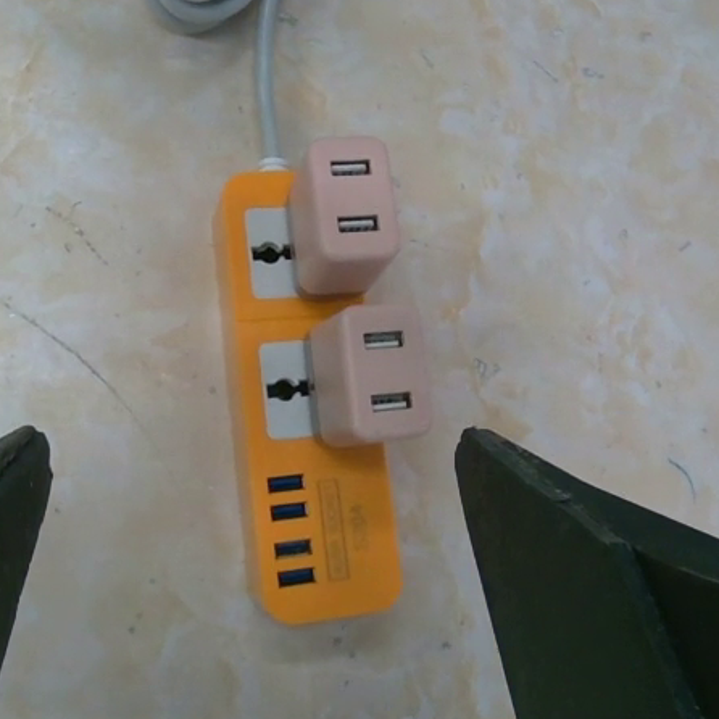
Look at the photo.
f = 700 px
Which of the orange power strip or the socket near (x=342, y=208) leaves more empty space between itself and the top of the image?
the orange power strip
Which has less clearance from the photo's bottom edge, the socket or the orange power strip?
the orange power strip
